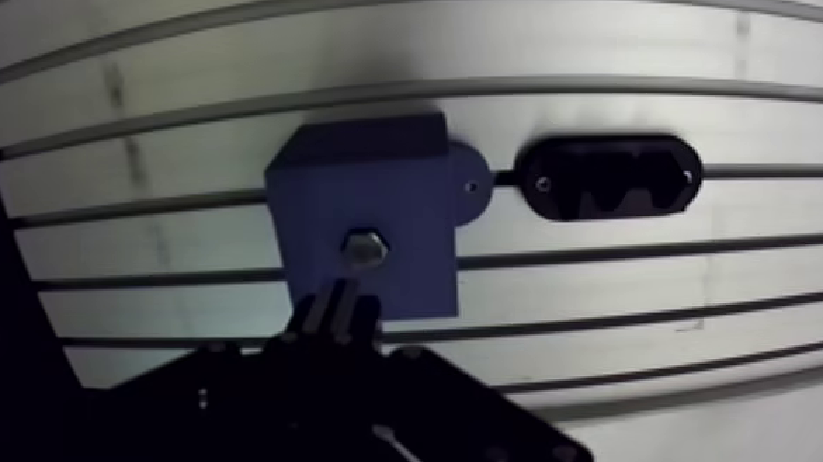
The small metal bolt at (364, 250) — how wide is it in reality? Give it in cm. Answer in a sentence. The real width of the small metal bolt at (364, 250) is roughly 2.0 centimetres.
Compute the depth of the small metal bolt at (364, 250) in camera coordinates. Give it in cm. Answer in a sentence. From the lens, the small metal bolt at (364, 250) is about 21.9 centimetres away.
